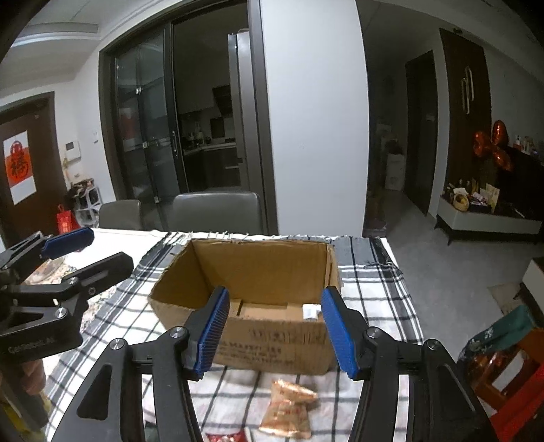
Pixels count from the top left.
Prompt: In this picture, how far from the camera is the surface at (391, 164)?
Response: roughly 2.83 m

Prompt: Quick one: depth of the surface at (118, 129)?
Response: roughly 1.48 m

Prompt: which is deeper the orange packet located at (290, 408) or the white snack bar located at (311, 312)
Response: the white snack bar

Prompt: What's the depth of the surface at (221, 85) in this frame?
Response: roughly 2.94 m

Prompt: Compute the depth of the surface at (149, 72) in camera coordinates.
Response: roughly 1.22 m

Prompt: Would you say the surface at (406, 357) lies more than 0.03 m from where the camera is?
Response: yes

